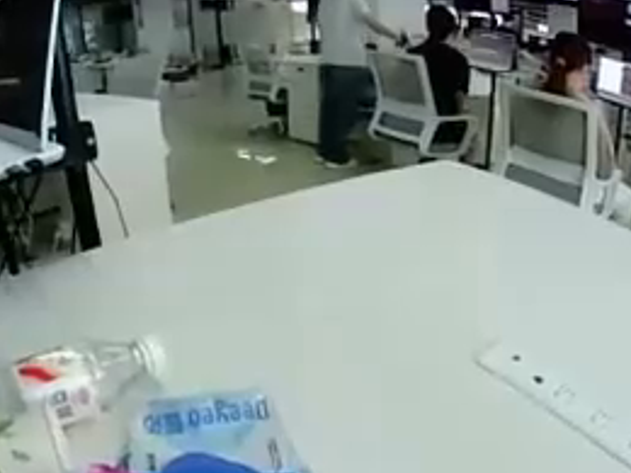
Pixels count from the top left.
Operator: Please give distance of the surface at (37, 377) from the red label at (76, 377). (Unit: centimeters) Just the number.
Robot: 2.9
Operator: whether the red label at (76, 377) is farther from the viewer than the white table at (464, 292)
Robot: No
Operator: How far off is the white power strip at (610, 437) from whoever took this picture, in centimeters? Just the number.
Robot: 36.1
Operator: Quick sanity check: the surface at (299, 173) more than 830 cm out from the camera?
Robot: No
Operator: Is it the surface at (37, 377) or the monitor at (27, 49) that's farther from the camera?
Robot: monitor at (27, 49)
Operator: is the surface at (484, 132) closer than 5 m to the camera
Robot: Yes
